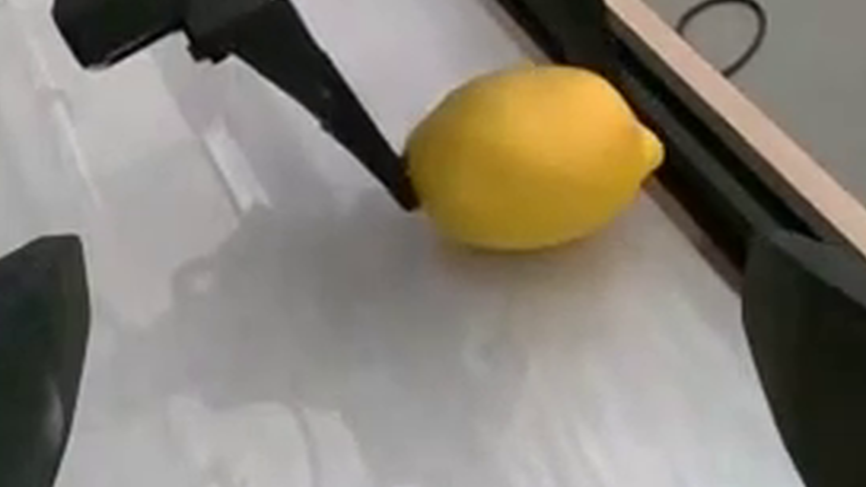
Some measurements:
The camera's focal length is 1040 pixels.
Prompt: In the real world, how wide is the lemon?
Response: Approximately 6.2 centimeters.

